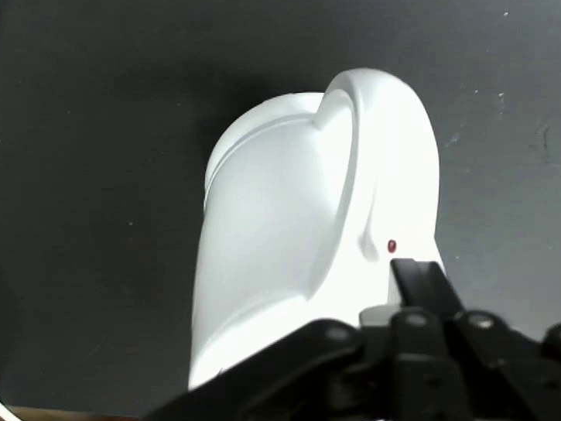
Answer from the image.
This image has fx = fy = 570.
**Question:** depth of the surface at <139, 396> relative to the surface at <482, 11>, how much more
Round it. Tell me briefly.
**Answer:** 17 centimetres, approximately.

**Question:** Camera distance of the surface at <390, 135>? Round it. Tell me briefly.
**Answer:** Somewhere near 21 centimetres.

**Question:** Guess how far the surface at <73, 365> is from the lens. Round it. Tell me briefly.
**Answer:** 47 centimetres or so.

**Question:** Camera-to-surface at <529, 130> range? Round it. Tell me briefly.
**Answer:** The depth is 37 centimetres.

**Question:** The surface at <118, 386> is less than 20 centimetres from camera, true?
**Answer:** No.

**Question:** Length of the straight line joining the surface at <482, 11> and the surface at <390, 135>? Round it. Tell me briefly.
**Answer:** It comes to 16 centimetres.

